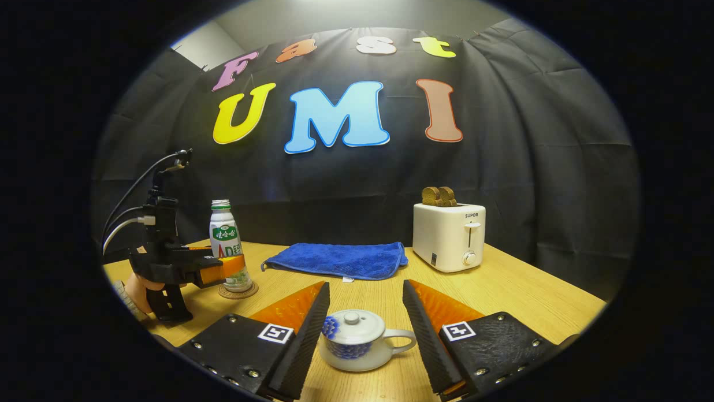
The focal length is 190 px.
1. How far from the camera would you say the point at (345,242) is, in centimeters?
The camera is 61.3 centimeters from the point at (345,242).
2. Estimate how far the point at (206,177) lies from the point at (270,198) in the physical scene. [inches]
14.4 inches or so.
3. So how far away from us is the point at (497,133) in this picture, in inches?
19.7 inches or so.
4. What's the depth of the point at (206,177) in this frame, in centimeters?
Estimated at 59.7 centimeters.
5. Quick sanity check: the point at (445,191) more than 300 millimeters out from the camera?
Yes
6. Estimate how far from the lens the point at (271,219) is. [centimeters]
Roughly 62.3 centimeters from the viewpoint.
